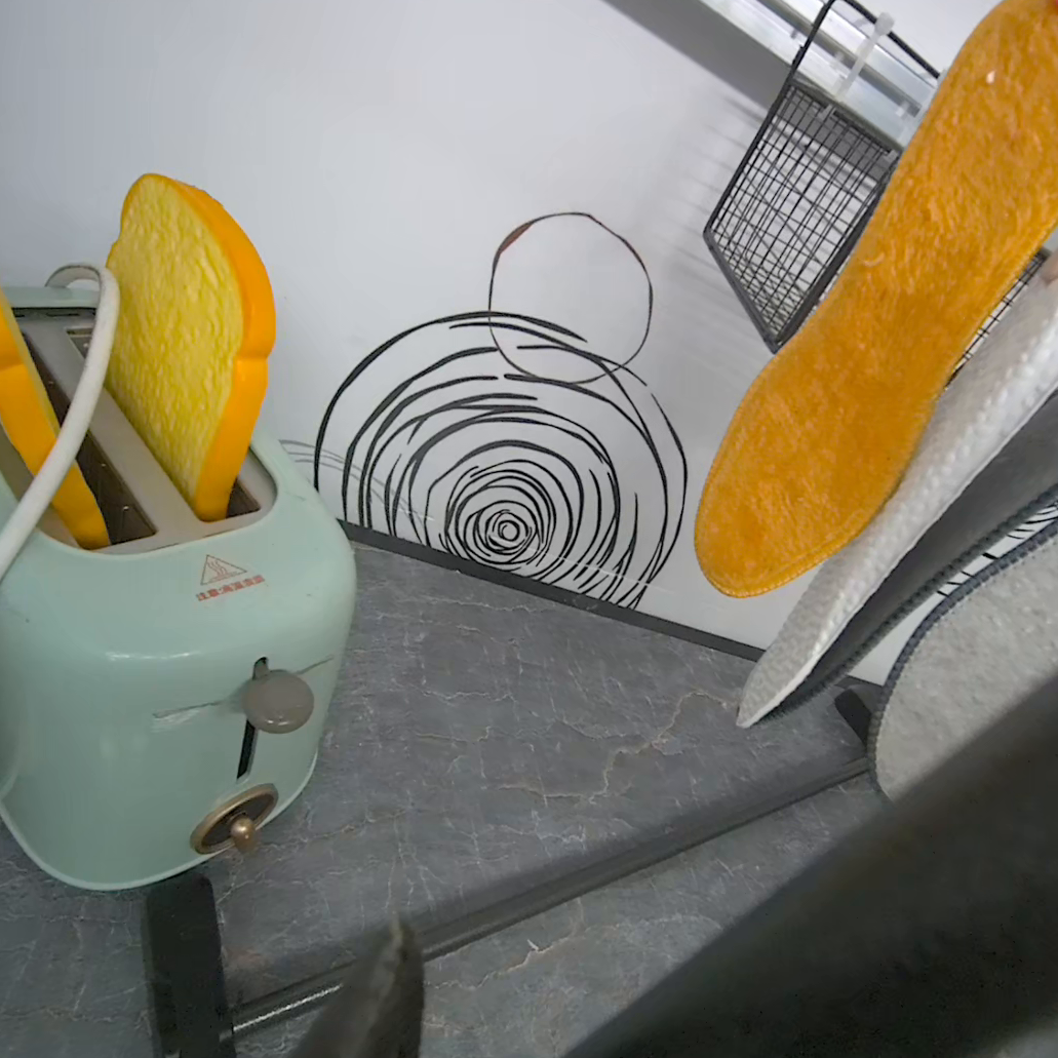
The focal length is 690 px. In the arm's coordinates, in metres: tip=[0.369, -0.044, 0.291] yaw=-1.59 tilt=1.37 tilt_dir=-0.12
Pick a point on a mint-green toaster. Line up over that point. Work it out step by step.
Mint-green toaster: at (135, 662)
Where the gripper would land: below the image
Error right in the image ≈ -0.102 m
Error up in the image ≈ 0.117 m
Image right, in the arm's axes = (cos(yaw), sin(yaw)) = (cos(-1.59), sin(-1.59)) = (-0.019, -1.000)
Image up, in the arm's axes = (-sin(yaw), cos(yaw)) = (1.000, -0.019)
Move = error right × image right + error up × image up = -0.102 × (-0.019, -1.000) + 0.117 × (1.000, -0.019) = (0.119, 0.100) m
Goal = tip + move = (0.369, -0.044) + (0.119, 0.100) = (0.488, 0.056) m
Distance to move = √(0.119² + 0.100²) = 0.155 m
Lined up to begin with (within 0.02 m)? 0.155 ≥ 0.02, so no
